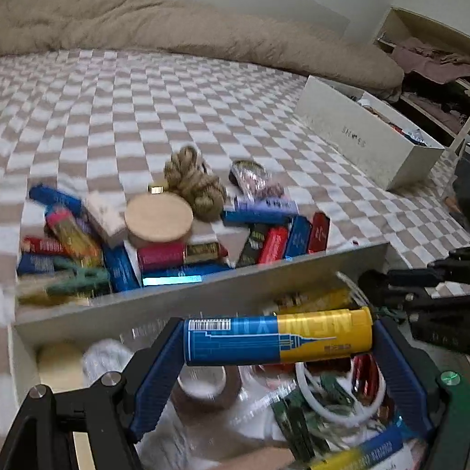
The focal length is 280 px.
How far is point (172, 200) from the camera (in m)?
0.265
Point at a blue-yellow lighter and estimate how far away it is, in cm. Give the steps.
Pixel: (278, 340)
Endpoints: (276, 315), (279, 362)
Apparent size = sqrt((279 - 276)**2 + (362 - 315)**2) = 47 px
Actual size ~ 1.9 cm
Depth = focal length * actual size / apparent size = 280 * 1.9 / 47 = 11.3 cm
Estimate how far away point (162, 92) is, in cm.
47.9
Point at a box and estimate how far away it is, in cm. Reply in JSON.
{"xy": [198, 295], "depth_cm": 16.4}
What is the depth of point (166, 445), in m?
0.100
